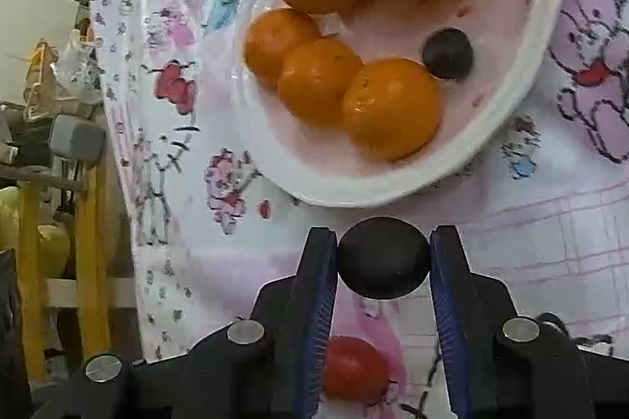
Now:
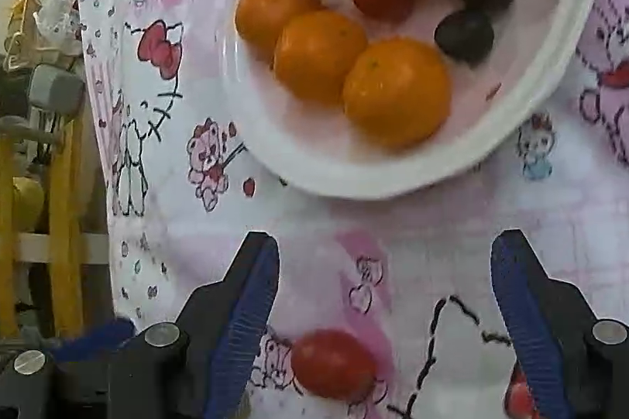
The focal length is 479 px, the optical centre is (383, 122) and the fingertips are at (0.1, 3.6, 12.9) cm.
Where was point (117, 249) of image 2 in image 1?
[142, 277]
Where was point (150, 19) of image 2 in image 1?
[165, 60]
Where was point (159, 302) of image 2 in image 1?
[185, 323]
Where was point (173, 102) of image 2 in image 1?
[190, 135]
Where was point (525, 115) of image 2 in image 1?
[504, 118]
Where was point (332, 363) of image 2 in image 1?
[347, 367]
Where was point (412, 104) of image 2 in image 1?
[403, 117]
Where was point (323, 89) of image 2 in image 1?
[324, 110]
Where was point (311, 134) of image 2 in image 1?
[317, 153]
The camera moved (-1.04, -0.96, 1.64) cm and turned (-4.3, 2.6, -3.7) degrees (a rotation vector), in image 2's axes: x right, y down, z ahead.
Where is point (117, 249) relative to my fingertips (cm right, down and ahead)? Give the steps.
Match in image 1: (142, 277)
Lens distortion: too large to triangulate
Depth ≈ 28.6 cm
Right of the camera ≈ -18.4 cm
Down from the camera ≈ 8.8 cm
From the fingertips = (right, down, depth) − fingertips = (-18.4, 8.8, 28.6) − (0.1, 3.6, 12.9) = (-18.5, 5.2, 15.7) cm
Between the fingers? no
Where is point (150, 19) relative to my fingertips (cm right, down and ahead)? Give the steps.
Match in image 1: (165, 60)
Lens distortion: too large to triangulate
Depth ≈ 30.5 cm
Right of the camera ≈ -16.5 cm
Down from the camera ≈ -7.3 cm
From the fingertips = (right, down, depth) − fingertips = (-16.5, -7.3, 30.5) − (0.1, 3.6, 12.9) = (-16.6, -10.9, 17.6) cm
Between the fingers? no
